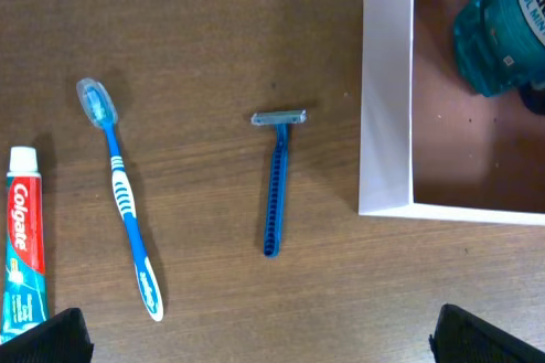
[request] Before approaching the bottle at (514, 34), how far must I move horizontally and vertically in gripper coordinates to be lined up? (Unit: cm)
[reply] right: 17.4 cm; up: 6.7 cm
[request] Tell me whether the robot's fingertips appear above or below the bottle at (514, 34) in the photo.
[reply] below
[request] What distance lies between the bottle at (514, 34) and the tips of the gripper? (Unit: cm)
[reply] 27.4 cm
